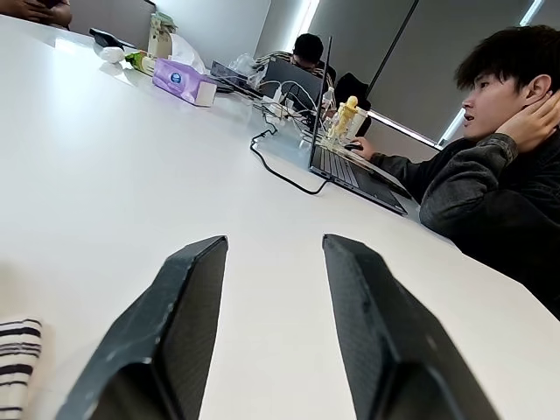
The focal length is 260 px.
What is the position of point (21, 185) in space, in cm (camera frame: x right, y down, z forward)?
(-19.6, -3.0, 20.0)

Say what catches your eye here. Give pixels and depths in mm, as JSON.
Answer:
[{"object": "cloth", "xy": [17, 367], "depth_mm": 107}]

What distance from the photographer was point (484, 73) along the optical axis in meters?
0.69

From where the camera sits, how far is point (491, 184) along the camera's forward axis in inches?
22.66

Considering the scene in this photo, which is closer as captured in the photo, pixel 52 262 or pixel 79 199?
pixel 52 262

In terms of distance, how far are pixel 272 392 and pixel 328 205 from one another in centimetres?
35.6

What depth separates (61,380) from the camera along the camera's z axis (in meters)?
0.11

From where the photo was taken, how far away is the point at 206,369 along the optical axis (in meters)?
0.07

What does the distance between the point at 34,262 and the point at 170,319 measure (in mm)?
153

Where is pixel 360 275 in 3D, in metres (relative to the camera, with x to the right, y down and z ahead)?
(0.021, 0.013, 0.068)

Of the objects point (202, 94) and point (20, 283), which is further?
point (202, 94)

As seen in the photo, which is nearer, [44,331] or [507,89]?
[44,331]

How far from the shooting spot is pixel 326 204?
0.47 metres

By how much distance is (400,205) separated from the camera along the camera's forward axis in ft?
2.26

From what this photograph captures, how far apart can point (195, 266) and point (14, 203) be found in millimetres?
199

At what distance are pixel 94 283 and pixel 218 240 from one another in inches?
4.52

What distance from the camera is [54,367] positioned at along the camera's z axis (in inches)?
4.60

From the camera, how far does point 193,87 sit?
26.19 inches
